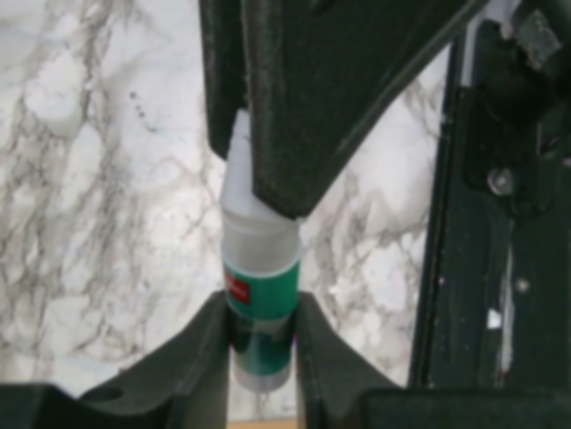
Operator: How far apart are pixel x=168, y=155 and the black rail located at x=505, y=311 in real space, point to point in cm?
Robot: 31.3 cm
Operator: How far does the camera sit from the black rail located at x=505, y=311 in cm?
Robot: 40.5 cm
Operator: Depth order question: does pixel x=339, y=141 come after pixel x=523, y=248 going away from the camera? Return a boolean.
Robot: False
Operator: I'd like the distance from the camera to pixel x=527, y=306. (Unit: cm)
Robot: 40.9 cm
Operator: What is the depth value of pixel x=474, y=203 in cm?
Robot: 43.9 cm
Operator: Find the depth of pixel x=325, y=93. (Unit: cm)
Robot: 8.8 cm
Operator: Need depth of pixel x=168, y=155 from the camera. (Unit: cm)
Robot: 39.9 cm
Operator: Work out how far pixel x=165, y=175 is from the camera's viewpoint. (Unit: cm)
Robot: 39.2 cm
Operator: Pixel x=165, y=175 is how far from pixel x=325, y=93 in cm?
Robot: 32.1 cm
